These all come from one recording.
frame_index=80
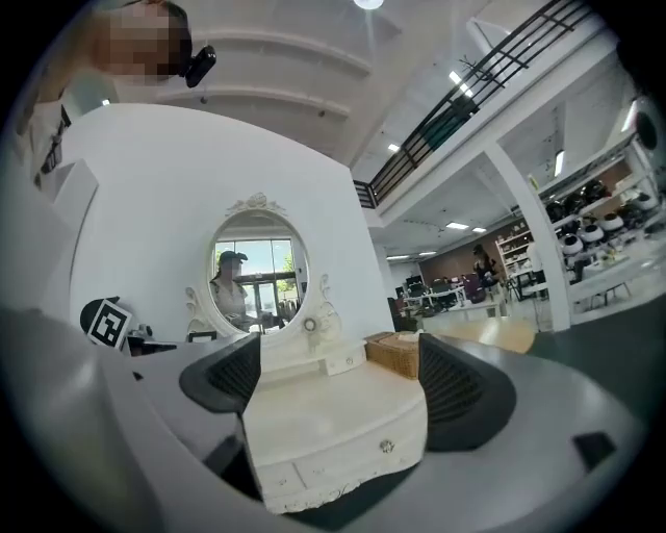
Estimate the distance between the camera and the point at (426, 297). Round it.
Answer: 5.4 metres.
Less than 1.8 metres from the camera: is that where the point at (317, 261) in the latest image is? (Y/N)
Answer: Y.
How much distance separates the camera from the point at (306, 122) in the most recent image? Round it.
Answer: 3.6 metres.
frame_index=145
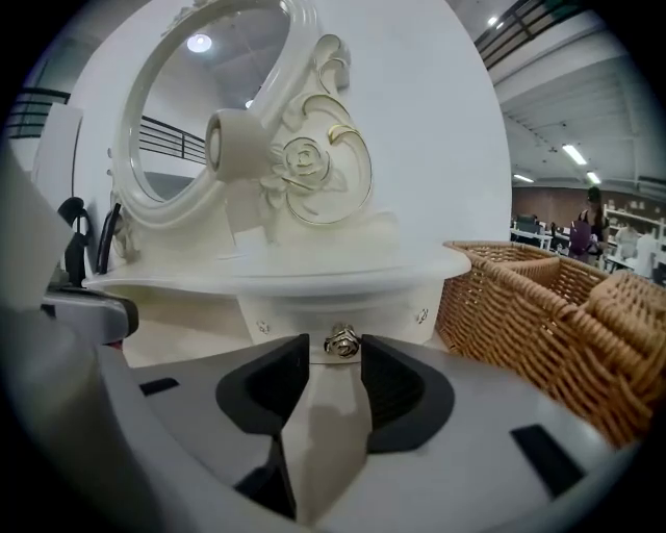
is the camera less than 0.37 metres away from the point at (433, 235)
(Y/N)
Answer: Y.
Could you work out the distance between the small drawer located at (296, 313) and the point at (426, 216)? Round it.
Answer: 0.2 metres.
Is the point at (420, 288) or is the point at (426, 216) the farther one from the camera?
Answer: The point at (426, 216).
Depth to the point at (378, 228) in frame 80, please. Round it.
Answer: 3.5 metres.
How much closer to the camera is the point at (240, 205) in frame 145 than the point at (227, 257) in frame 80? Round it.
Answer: 0.5 metres.
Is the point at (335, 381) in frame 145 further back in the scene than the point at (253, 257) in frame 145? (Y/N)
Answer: N.
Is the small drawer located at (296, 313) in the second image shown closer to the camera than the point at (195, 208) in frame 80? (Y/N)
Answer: Y.
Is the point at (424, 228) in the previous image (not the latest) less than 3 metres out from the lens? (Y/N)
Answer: N.
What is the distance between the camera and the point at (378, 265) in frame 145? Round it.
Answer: 0.1 metres.
